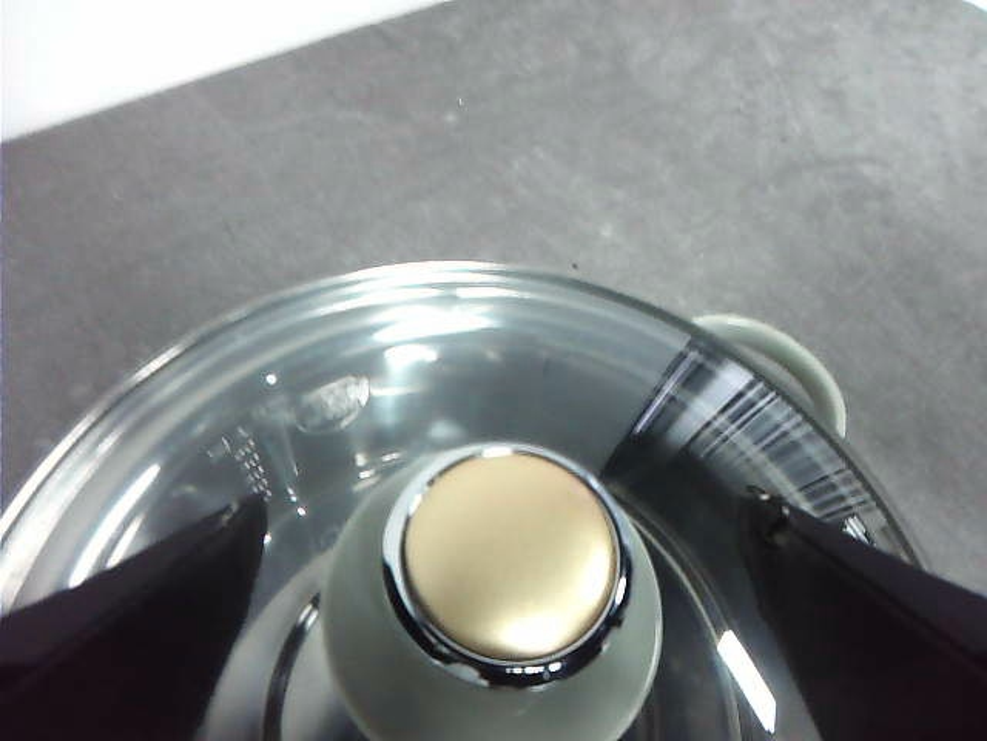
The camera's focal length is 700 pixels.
Prompt: Please find the distance between the lid near (320, 392) and the gripper's fingertips. (in centimetres)
Response: 11.5

